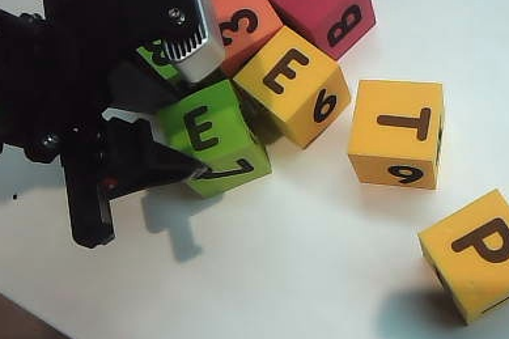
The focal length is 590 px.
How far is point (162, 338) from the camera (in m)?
0.39
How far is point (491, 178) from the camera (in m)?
0.38
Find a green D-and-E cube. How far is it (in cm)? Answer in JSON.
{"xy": [203, 126], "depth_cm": 37.5}
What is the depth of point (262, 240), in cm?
39.5
